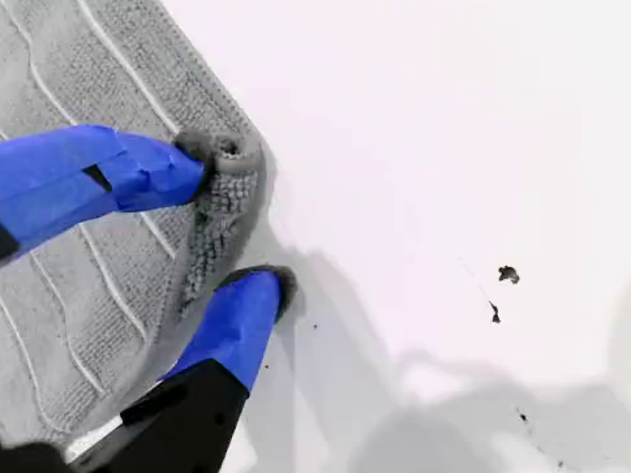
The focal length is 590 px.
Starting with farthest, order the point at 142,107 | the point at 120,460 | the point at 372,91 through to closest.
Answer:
the point at 142,107 > the point at 372,91 > the point at 120,460

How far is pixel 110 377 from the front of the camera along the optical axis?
0.551ft

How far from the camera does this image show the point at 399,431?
0.134 metres

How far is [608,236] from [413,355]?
1.85 inches

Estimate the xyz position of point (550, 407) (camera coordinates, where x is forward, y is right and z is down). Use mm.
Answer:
(115, 45, 33)

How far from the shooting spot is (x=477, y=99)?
114mm

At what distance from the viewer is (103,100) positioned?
6.29 inches

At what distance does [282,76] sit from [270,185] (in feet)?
0.087

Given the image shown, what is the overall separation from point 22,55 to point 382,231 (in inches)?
4.95

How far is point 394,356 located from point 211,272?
0.161 ft

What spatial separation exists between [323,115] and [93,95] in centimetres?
7.0

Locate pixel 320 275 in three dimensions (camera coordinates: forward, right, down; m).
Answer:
(0.141, 0.001, 0.009)

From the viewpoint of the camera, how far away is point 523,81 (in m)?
0.109

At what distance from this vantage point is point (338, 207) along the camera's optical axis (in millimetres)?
135

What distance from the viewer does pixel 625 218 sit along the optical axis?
0.103 meters

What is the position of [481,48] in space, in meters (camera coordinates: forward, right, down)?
(0.112, 0.032, -0.036)

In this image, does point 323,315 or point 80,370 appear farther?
point 80,370

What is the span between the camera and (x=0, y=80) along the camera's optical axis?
18.4 centimetres

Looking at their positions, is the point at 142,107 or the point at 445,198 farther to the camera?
the point at 142,107

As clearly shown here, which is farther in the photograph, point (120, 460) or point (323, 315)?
point (323, 315)

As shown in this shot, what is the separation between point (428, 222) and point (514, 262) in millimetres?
19

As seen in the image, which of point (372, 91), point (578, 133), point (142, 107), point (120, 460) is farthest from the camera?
point (142, 107)

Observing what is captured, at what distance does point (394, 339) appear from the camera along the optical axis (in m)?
0.132
